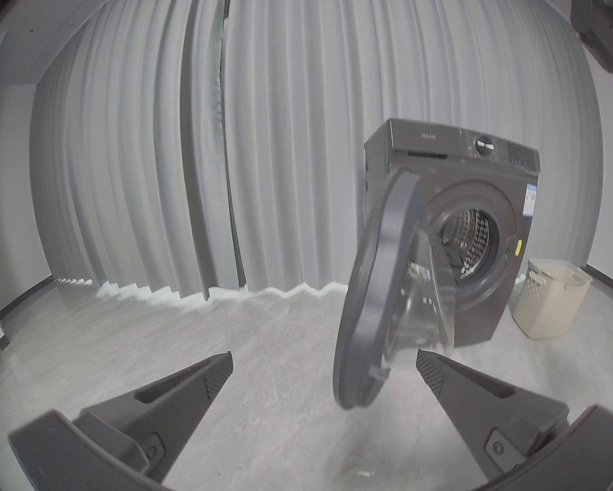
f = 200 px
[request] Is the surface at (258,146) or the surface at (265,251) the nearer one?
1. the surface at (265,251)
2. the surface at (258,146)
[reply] 2
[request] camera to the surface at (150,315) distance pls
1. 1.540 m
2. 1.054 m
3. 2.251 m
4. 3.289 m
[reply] 2
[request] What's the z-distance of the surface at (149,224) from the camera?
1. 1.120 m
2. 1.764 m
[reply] 1
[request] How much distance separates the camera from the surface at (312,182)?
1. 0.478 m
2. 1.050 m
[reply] 2
